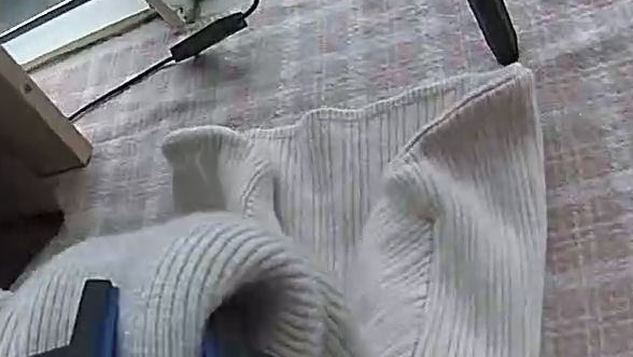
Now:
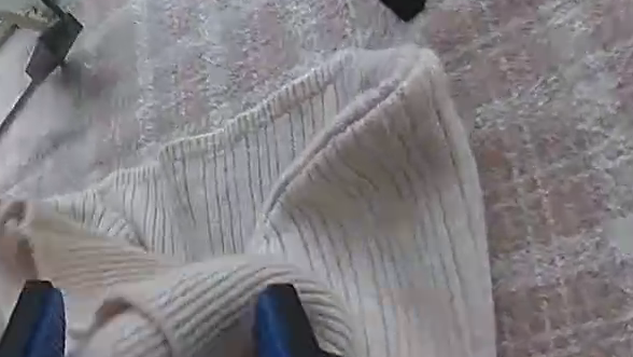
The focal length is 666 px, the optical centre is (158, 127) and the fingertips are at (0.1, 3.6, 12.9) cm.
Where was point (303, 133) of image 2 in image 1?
[428, 114]
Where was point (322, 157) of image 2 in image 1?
[444, 125]
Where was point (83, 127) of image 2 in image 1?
[214, 100]
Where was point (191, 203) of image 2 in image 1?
[330, 148]
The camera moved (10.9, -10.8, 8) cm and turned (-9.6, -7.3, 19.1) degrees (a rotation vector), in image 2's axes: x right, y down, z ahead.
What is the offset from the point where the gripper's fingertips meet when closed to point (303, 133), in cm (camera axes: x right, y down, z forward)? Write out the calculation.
Match in image 1: (428, 114)
Lens distortion: large, but it has little effect on this depth
With the camera's turn undone = (428, 114) rotated by (9.6, 7.3, -19.1) degrees = (500, -113)
Shift in y = -113 − 133 = -246 px
Pixels from centre = -113 − 127 = -240 px
Depth = (focal length × move down − pixels from centre × move ahead) ÷ shift = (666 × (-10.8) − (-240) × 8) ÷ (-246) = (-7192.8 − (-1920)) ÷ (-246) = -5272.8 ÷ (-246) = 21.4 cm
Right of the camera = (x − centre x) × depth ÷ focal length = (303 − 158) × 21.4 ÷ 666 = 4.7 cm
Down from the camera = (y − centre y) × depth ÷ focal length = (133 − 127) × 21.4 ÷ 666 = 0.2 cm
From the fingertips = (right, down, depth) − fingertips = (4.7, 0.2, 21.4) − (0.1, 3.6, 12.9) = (4.6, -3.4, 8.5) cm
Is that point where the fingertips would close? no
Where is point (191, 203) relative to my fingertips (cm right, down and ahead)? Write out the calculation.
Match in image 1: (330, 148)
Lens distortion: small
With the camera's turn undone = (330, 148) rotated by (9.6, 7.3, -19.1) degrees = (404, -40)
Shift in y = -40 − 203 = -243 px
Pixels from centre = -40 − 127 = -167 px
Depth = (focal length × move down − pixels from centre × move ahead) ÷ shift = (666 × (-10.8) − (-167) × 8) ÷ (-243) = (-7192.8 − (-1336)) ÷ (-243) = -5856.8 ÷ (-243) = 24.1 cm
Right of the camera = (x − centre x) × depth ÷ focal length = (191 − 158) × 24.1 ÷ 666 = 1.2 cm
Down from the camera = (y − centre y) × depth ÷ focal length = (203 − 127) × 24.1 ÷ 666 = 2.8 cm
From the fingertips = (right, down, depth) − fingertips = (1.2, 2.8, 24.1) − (0.1, 3.6, 12.9) = (1.1, -0.8, 11.2) cm
Is that point where the fingertips would close? no
